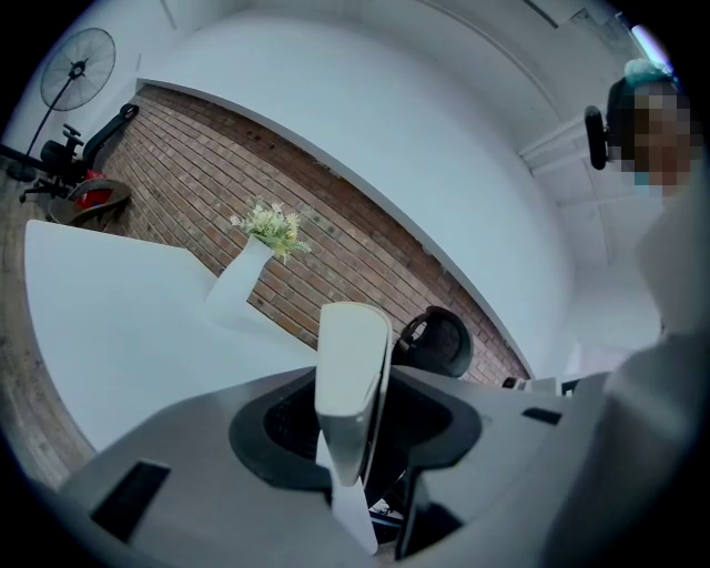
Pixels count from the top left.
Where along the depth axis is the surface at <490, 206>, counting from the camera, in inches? 31.2 inches
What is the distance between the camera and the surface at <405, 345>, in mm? 517 millimetres
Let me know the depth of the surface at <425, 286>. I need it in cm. 86.4 centimetres
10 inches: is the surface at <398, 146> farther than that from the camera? Yes
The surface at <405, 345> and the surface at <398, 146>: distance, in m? 0.877 metres
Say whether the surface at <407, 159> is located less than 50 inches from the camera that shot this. Yes
